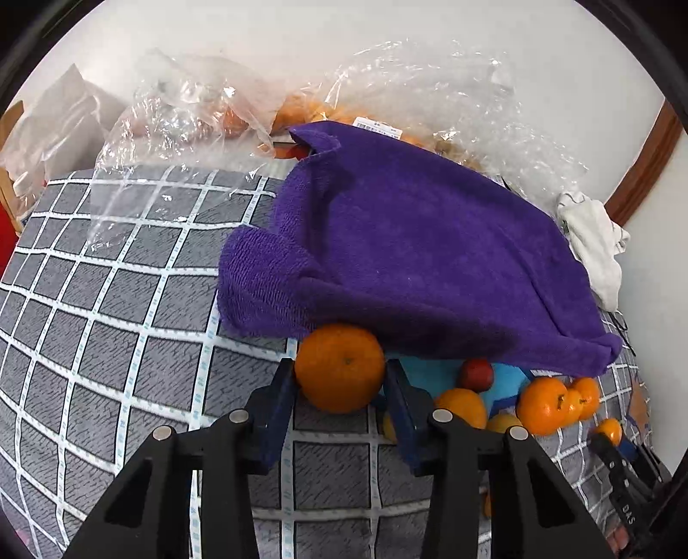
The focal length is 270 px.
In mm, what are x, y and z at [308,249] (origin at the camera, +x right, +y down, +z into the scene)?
(-17, -26, 138)

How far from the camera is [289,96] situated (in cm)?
26.2

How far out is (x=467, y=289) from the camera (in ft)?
0.606

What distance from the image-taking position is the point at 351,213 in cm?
19.3

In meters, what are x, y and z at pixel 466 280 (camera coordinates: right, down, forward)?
(0.099, -0.014, 0.190)

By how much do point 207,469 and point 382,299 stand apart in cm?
9.5

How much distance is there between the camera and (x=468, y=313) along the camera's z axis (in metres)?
0.172

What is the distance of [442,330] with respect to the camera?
12.8cm

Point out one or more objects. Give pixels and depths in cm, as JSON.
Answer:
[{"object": "large round orange", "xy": [339, 367], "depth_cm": 10.1}]

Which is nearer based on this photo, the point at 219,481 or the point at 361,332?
the point at 219,481

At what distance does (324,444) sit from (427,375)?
71mm

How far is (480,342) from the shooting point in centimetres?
13.5

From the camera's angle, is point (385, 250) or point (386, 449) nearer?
point (386, 449)

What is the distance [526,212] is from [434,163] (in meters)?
0.146

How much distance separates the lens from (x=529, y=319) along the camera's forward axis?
191 millimetres

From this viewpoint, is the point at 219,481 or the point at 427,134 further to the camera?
the point at 427,134

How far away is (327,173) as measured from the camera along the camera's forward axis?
0.179 m

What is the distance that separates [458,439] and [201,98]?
0.304 metres
